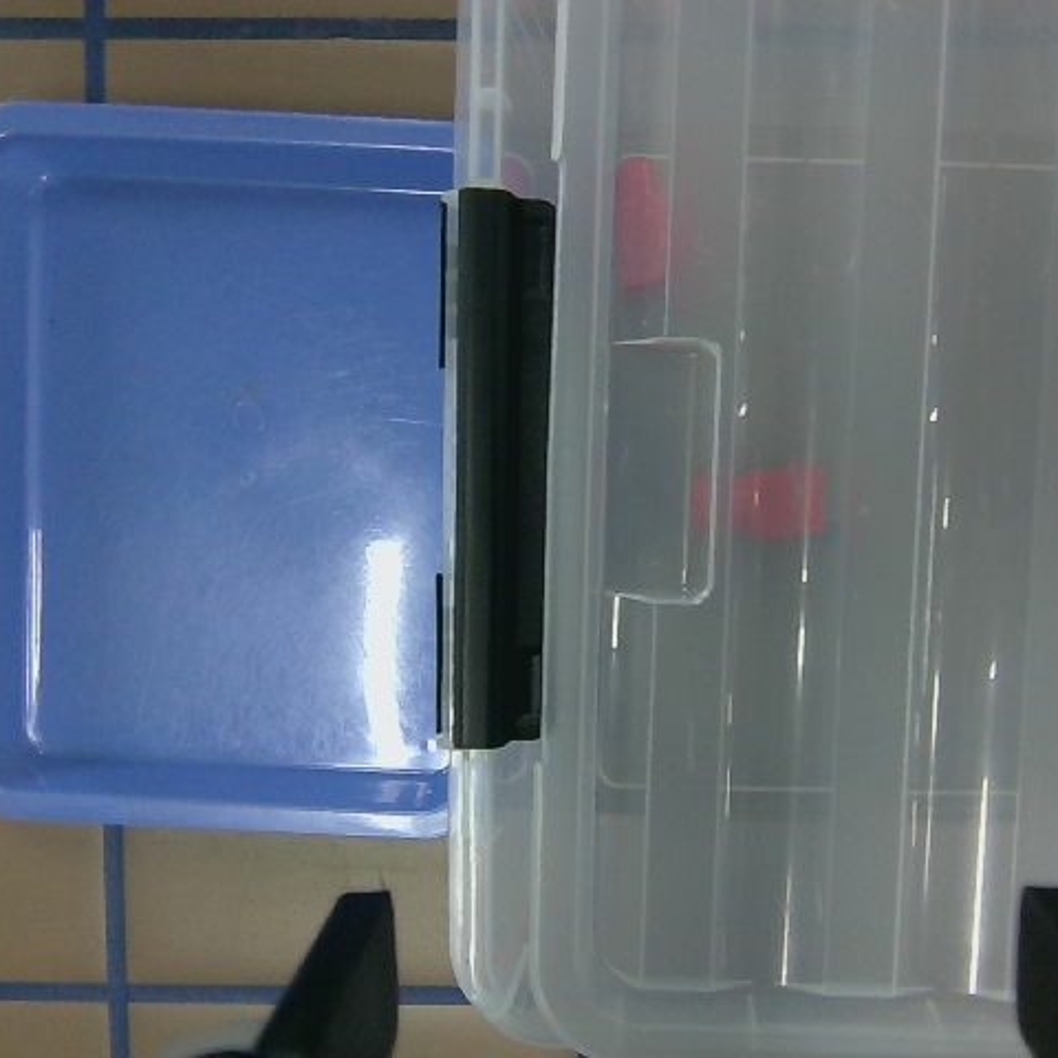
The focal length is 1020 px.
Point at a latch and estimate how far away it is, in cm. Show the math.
Pixel: (492, 463)
Endpoints: (496, 748), (499, 190)
Size in the image = sqrt((499 - 496)^2 + (748 - 190)^2) = 558 px
Real size: about 17.5 cm
Distance from the camera = focal length * real size / size in the image = 1020 * 17.5 / 558 = 32.0 cm
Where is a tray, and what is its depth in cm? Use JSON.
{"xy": [190, 463], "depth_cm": 49.2}
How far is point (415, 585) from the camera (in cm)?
49.6
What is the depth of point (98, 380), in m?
0.489
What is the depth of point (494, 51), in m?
0.317
